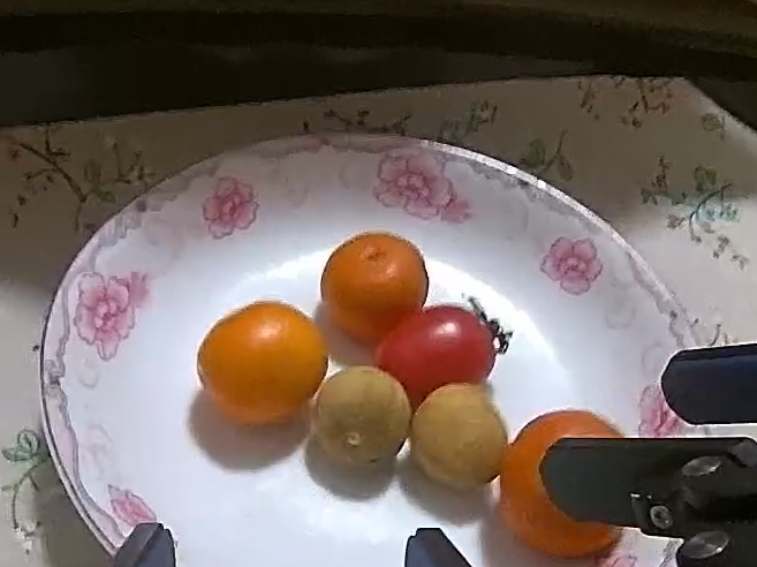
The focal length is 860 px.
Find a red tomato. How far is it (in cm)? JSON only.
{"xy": [441, 344], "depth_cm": 23.2}
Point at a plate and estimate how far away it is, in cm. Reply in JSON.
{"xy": [287, 541], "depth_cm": 21.5}
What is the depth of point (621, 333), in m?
0.251
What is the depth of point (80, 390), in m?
0.215
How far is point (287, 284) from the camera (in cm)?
27.0
